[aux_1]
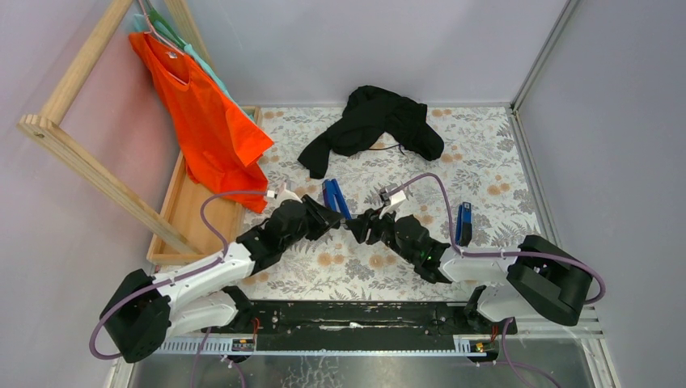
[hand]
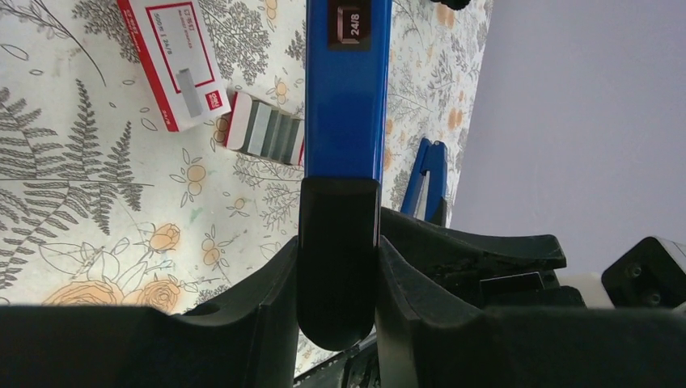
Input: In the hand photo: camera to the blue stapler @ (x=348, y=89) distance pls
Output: 0.11 metres
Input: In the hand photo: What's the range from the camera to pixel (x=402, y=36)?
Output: 0.41 metres
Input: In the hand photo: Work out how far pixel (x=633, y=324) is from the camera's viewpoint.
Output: 0.03 metres
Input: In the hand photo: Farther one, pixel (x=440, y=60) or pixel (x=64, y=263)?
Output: pixel (x=440, y=60)
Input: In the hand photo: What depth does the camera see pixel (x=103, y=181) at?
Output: 0.18 metres
